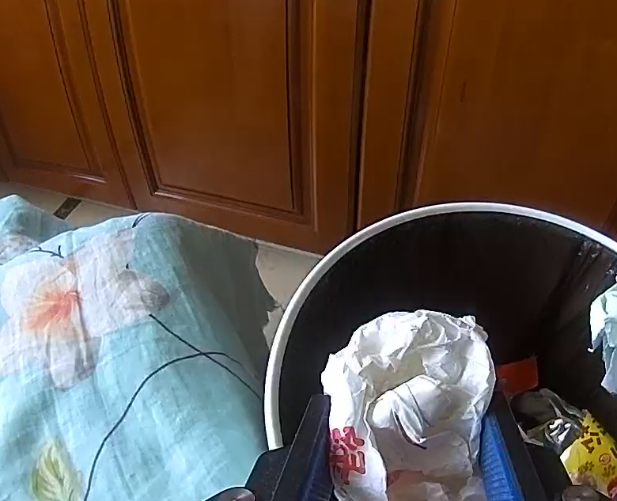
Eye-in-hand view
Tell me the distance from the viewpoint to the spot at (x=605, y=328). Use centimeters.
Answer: Estimated at 15.4 centimeters.
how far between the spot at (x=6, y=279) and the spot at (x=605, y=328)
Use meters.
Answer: 0.304 meters or so.
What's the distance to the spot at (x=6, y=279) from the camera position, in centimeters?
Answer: The spot at (x=6, y=279) sits about 25.6 centimeters away.
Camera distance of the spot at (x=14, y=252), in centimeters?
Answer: The depth is 36.3 centimeters.
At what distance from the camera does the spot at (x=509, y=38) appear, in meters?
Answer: Approximately 0.490 meters.
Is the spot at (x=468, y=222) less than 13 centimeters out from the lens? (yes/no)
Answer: No.
